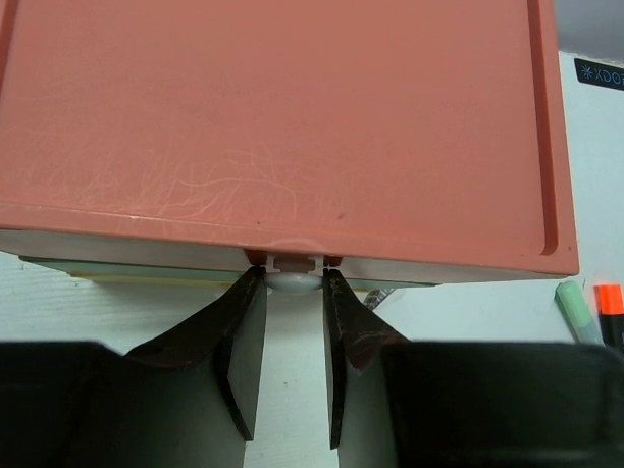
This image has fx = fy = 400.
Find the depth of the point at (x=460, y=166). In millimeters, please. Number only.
128
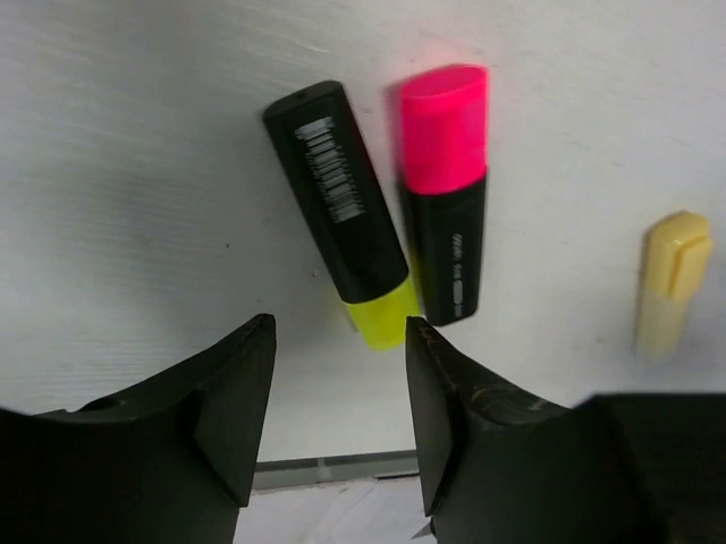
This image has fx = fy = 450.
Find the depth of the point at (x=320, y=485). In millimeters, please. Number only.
276
